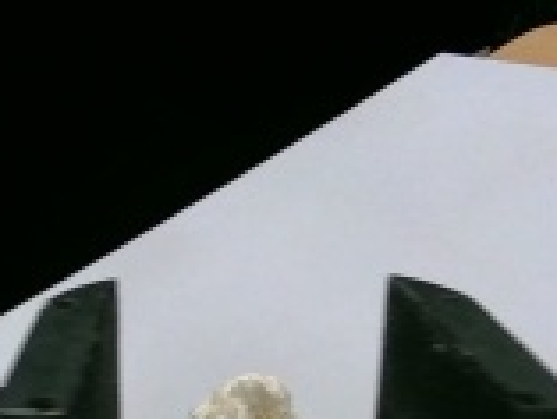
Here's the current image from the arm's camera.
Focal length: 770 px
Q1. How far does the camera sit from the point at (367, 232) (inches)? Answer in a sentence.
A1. The estimated depth of the point at (367, 232) from the camera is 17.3 in.

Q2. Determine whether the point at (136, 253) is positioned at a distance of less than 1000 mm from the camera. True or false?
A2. true

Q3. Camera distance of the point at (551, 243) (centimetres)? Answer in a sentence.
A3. In camera coordinates, the point at (551, 243) has a depth of 37.4 cm.

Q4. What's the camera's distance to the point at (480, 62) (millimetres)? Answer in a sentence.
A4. The range from the camera to the point at (480, 62) is 589 mm.

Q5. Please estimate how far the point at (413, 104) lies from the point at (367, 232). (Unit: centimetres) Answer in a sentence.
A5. The estimated distance from the point at (367, 232) to the point at (413, 104) is 15.9 cm.

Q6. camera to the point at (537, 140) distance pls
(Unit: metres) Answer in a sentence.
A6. The distance from the camera to the point at (537, 140) is 0.460 m.

